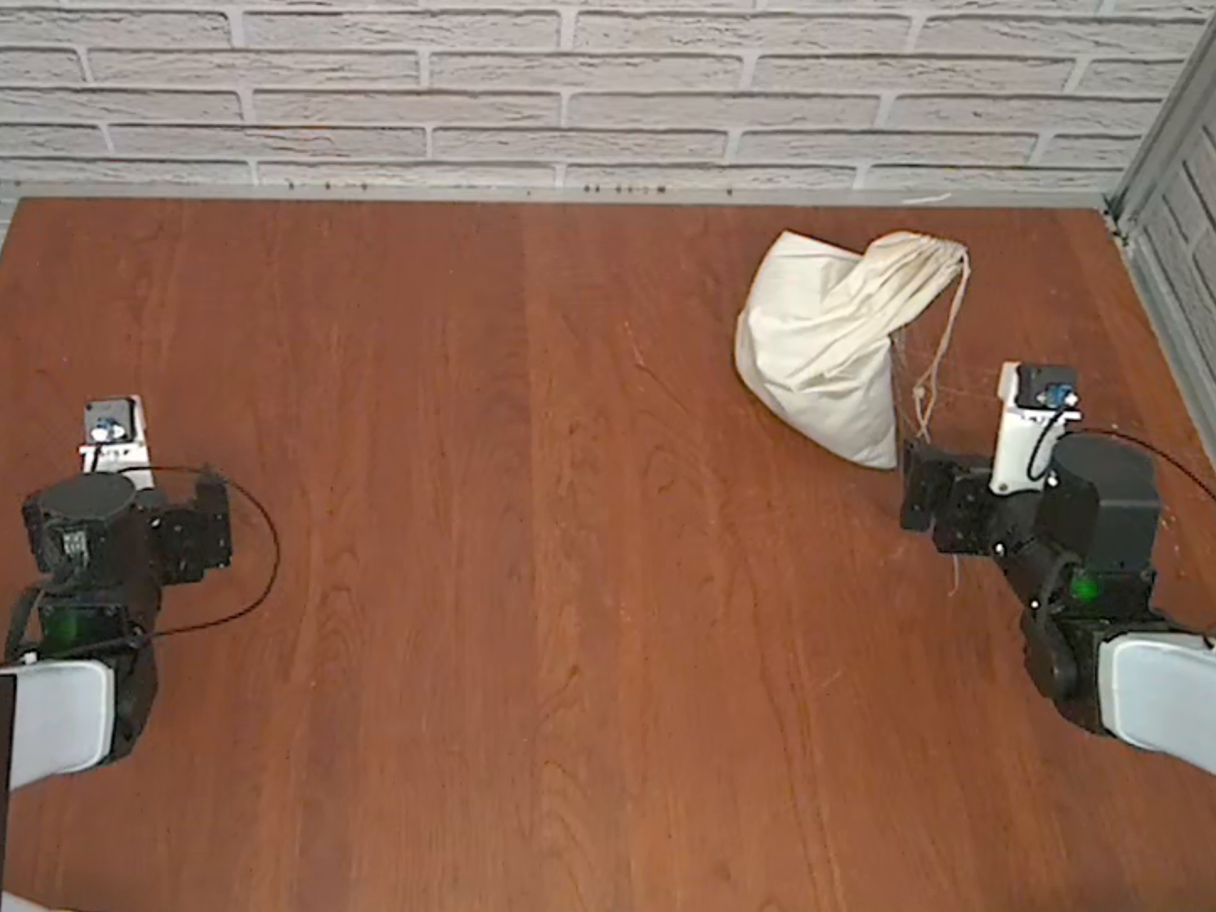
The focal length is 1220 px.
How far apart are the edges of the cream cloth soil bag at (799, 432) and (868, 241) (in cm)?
16.3
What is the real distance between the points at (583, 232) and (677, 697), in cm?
47.5
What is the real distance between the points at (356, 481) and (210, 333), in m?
0.218
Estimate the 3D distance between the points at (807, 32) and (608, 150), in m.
0.223
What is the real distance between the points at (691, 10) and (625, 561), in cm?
49.7
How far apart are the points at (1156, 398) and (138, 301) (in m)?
0.932
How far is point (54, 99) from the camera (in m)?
1.182
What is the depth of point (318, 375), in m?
1.089
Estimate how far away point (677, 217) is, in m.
1.229
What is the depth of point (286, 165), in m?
1.235
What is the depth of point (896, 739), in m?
0.887
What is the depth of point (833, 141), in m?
1.225
